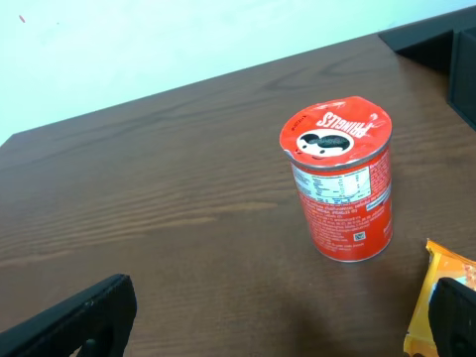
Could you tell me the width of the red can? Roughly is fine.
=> 6 cm
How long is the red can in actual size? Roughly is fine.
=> 12 cm
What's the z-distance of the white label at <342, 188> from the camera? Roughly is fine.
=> 19 cm
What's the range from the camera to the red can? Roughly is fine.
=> 20 cm
